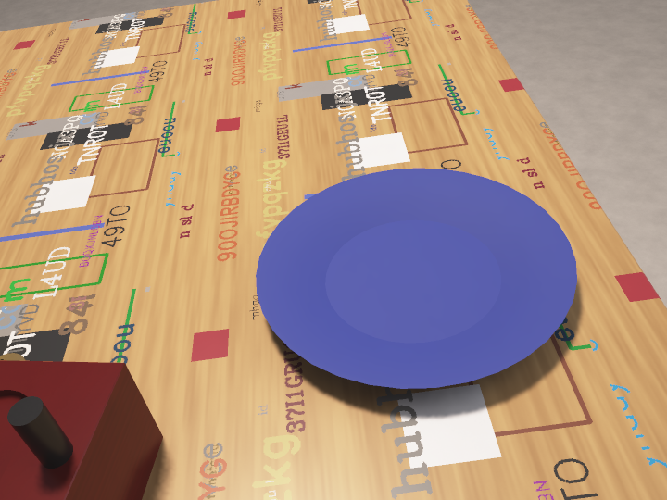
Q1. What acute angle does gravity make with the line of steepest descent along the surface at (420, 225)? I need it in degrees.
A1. 90

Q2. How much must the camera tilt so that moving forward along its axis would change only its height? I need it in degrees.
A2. 49

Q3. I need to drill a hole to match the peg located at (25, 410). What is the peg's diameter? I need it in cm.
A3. 1.3

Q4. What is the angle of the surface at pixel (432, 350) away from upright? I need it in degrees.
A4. 67

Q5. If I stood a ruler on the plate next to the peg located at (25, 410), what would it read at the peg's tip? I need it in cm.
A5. 3.0

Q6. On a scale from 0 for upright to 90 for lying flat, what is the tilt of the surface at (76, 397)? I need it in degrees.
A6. 90

